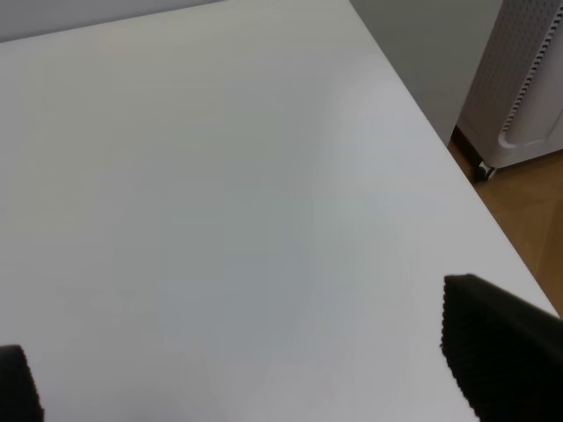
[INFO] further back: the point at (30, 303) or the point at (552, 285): The point at (552, 285)
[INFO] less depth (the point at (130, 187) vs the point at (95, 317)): The point at (95, 317)
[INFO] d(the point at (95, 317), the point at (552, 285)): 115 cm
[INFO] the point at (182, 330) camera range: 32 cm
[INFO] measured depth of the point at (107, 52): 52 cm
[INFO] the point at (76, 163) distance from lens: 42 cm
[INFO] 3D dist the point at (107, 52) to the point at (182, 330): 32 cm
